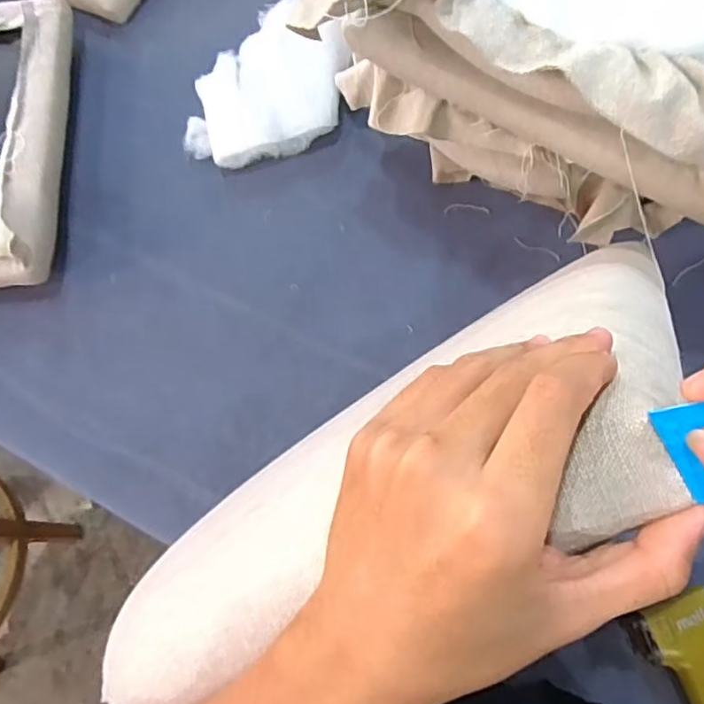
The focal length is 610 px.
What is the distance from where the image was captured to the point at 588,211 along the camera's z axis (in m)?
0.68

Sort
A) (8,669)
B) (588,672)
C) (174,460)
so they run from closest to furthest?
1. (588,672)
2. (174,460)
3. (8,669)

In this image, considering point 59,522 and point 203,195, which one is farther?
point 59,522

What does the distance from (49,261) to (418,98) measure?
1.685 ft

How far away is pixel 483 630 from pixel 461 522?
0.04 meters

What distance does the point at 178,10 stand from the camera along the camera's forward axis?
38.21 inches

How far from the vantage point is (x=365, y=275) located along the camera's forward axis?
0.80m

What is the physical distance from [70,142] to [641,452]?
912 millimetres

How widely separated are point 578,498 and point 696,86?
32.7 centimetres

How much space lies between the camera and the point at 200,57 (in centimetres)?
94.3

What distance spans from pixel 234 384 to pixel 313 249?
20.3 centimetres

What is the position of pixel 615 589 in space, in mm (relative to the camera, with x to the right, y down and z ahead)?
(84, 75, 191)

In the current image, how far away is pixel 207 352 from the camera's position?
2.568ft

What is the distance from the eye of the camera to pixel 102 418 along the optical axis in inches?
30.16

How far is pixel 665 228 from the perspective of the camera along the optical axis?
721 millimetres

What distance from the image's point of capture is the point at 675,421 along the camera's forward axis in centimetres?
18.2

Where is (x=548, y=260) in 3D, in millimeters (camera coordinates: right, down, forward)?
(258, -120, 760)

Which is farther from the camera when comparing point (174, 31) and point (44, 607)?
point (44, 607)

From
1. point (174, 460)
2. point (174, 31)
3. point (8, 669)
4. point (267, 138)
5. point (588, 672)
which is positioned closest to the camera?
point (588, 672)

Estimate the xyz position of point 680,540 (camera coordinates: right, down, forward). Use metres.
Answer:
(0.104, 0.059, 0.186)

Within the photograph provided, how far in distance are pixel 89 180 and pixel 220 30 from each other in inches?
12.67

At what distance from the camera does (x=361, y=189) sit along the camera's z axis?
32.75 inches

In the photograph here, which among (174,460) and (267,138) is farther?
(267,138)
